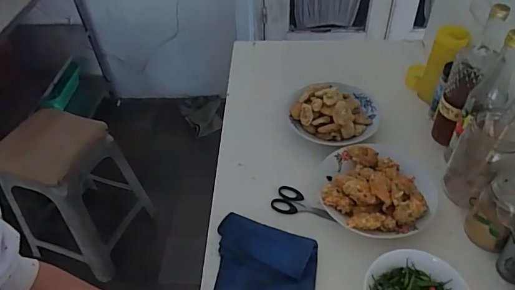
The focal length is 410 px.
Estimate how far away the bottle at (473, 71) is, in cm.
74.5
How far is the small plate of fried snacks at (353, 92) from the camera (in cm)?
85.1
